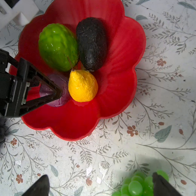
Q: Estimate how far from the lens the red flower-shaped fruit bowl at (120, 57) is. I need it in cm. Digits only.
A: 23.6
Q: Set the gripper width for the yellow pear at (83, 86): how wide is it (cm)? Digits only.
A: 5.1
